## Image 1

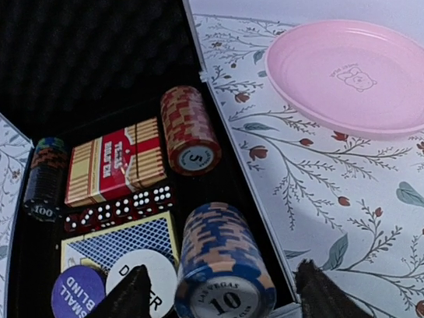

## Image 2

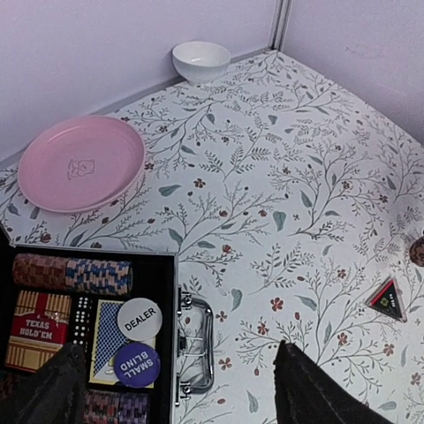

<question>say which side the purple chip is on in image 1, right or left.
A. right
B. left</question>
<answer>B</answer>
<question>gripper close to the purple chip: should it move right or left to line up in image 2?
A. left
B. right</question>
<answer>A</answer>
